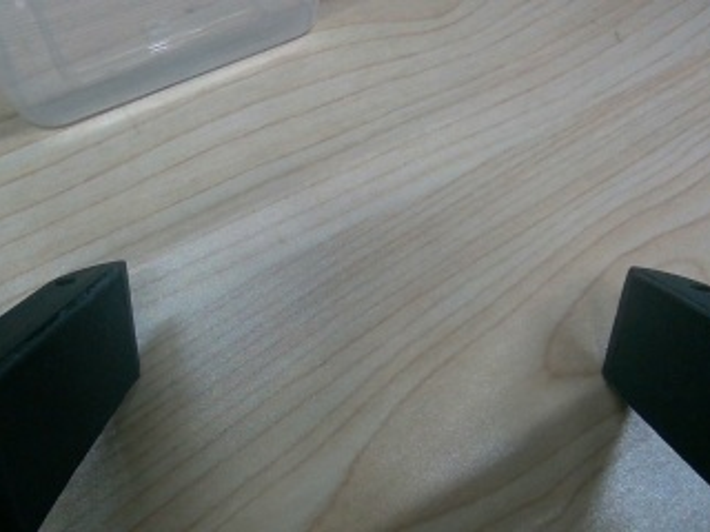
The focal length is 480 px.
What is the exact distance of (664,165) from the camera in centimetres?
12.3

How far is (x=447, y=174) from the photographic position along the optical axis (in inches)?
4.66

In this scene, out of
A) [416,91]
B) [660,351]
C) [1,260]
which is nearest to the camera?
[660,351]

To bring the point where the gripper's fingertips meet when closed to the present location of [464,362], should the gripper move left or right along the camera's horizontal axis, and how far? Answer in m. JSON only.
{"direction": "right", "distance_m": 0.019}

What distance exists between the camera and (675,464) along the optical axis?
0.274 ft

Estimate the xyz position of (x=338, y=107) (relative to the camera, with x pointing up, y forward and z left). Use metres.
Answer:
(0.041, 0.126, 0.005)

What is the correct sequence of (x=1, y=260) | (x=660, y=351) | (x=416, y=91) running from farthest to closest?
(x=416, y=91) > (x=1, y=260) > (x=660, y=351)

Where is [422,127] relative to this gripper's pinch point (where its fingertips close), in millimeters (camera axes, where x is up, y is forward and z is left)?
(43, 11, -14)

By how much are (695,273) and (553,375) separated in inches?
1.75

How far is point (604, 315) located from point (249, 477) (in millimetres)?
77

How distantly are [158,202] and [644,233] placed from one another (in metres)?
0.113

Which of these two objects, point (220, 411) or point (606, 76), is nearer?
point (220, 411)

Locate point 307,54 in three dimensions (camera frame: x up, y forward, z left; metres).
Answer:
(0.059, 0.134, 0.014)

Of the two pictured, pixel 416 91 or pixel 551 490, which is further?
pixel 416 91

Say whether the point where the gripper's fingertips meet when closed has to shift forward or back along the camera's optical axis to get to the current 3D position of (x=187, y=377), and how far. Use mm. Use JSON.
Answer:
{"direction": "back", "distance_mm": 20}

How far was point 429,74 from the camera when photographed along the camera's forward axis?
0.434 ft

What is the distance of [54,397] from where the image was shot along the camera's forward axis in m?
0.062

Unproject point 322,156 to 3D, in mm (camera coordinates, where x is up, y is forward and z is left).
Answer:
(27, 119, 8)

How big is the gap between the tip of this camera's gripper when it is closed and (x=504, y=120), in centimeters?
5.9

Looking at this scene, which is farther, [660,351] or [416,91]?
[416,91]

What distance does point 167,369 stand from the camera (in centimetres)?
9.2

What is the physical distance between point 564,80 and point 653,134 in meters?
0.026

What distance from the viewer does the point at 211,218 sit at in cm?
11.0

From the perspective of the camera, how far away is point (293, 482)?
0.287ft

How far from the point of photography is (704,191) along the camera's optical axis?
121 mm

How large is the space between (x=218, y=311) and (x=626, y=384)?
3.06 inches
